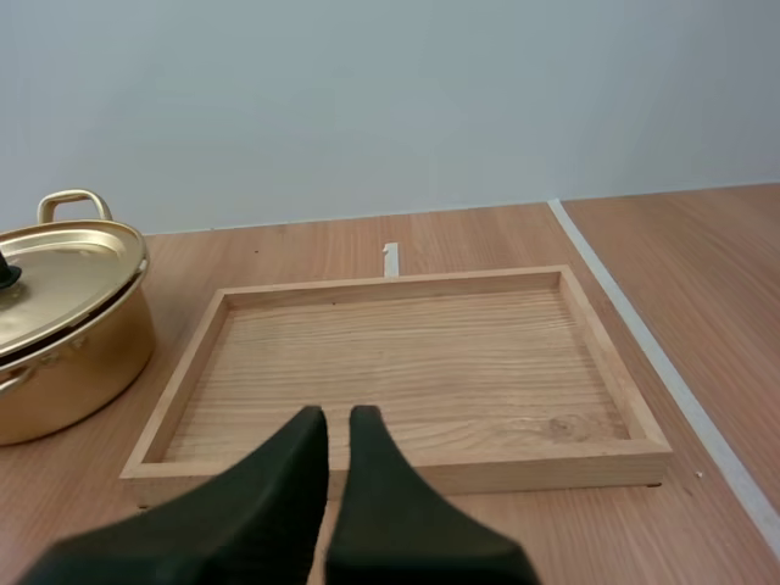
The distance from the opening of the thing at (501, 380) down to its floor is 1.6 centimetres.
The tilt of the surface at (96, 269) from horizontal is 2 deg.
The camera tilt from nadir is 55 deg.
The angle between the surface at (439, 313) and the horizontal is 2 deg.
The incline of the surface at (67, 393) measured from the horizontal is 78 deg.
